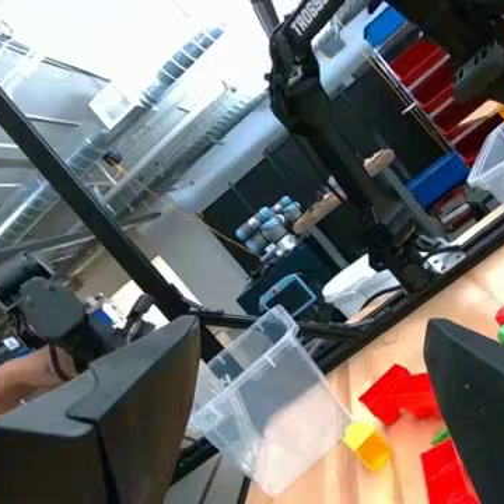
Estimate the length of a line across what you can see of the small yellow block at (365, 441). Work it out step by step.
Physical span: about 5.1 cm
Endpoints: (349, 425), (385, 461)
Apparent span = sqrt((385 - 349)^2 + (461 - 425)^2) = 51 px
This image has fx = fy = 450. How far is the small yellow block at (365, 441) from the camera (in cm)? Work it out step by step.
Distance from the camera = focal length * physical span / apparent span = 450 * 5.1 / 51 = 45.0 cm
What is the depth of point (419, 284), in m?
0.744
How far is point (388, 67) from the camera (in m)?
4.587
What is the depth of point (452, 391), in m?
0.092
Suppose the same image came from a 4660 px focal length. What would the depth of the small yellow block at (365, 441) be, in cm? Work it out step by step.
Distance from the camera = focal length * physical span / apparent span = 4660 * 5.1 / 51 = 466.0 cm
